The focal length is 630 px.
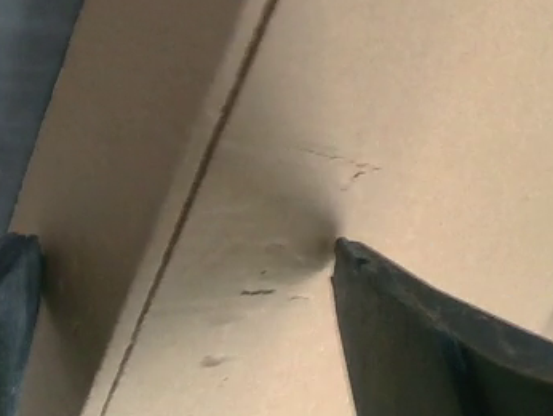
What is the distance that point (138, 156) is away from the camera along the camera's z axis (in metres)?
0.123

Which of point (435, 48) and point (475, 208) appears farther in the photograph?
point (475, 208)

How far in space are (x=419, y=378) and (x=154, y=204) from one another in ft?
0.184

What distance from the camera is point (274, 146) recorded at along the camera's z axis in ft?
0.418

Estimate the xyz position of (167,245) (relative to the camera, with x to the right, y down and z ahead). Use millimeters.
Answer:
(-22, 7, 123)

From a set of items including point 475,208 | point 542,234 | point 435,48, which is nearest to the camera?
point 435,48

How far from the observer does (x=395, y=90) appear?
144 mm

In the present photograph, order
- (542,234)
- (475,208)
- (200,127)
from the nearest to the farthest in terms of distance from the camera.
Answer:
(200,127) → (475,208) → (542,234)

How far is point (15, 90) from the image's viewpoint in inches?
5.81

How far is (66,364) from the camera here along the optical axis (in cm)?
13.6

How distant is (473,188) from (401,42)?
0.221 ft

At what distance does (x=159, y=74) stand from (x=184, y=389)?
0.245 ft

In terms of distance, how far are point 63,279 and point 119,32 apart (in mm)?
56

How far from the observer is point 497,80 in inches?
6.71

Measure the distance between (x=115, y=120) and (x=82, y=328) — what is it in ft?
0.148

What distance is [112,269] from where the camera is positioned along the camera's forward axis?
0.416 feet

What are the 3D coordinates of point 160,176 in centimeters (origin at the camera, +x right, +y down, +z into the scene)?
(-2.2, -0.6, 11.9)

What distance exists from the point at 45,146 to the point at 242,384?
78mm

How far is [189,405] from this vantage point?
15.4cm

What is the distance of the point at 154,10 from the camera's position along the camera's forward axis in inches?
4.83

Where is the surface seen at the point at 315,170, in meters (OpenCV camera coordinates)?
(0.008, -0.008, 0.139)

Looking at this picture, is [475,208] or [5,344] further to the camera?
[475,208]

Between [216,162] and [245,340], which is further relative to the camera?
[245,340]
